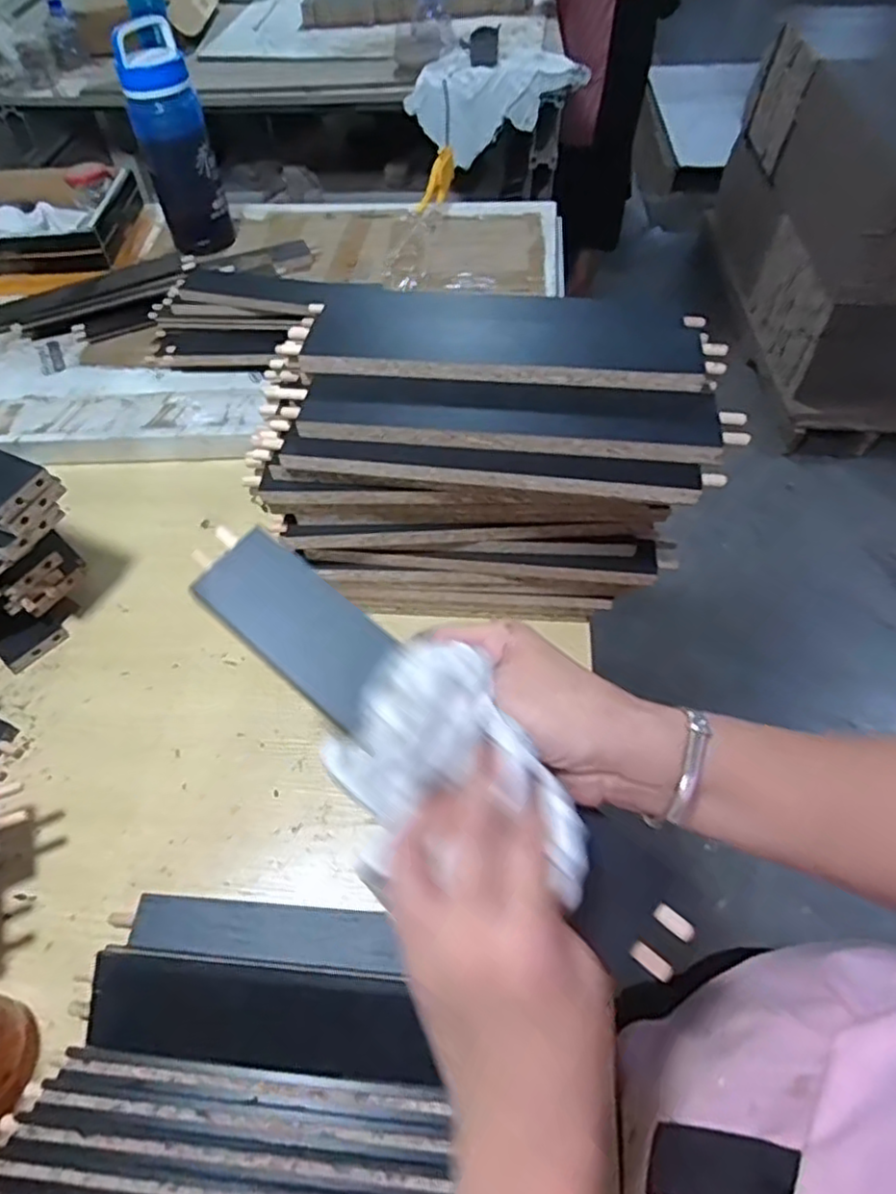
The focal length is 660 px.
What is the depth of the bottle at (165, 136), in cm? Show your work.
Opposite edges: (132, 19), (210, 256)
Physical size ≈ 37.6 cm
Apparent size = sqrt((210 - 132)^2 + (256 - 19)^2) = 250 px
Depth = focal length * physical size / apparent size = 660 * 37.6 / 250 = 99.3 cm
